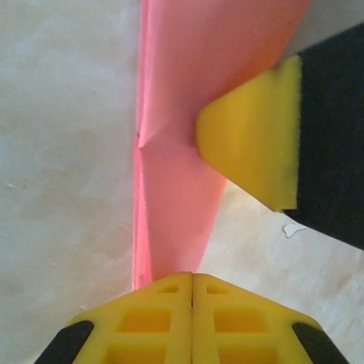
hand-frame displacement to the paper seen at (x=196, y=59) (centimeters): right: 0, up: 6, forward: 3
